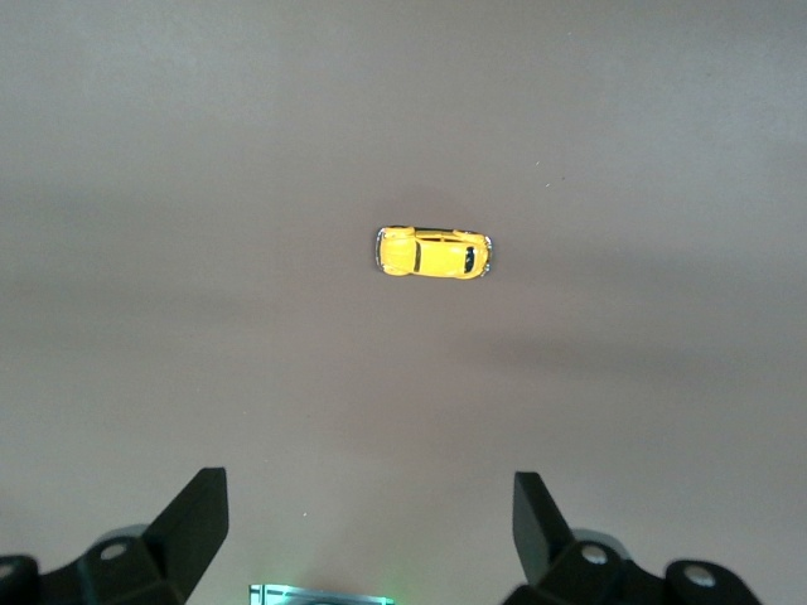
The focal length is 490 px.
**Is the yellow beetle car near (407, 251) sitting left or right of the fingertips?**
right

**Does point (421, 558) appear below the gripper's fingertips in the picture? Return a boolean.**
true

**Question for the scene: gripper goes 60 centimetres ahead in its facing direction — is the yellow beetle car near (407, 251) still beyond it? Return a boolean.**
false

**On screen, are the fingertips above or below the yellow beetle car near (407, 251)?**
below

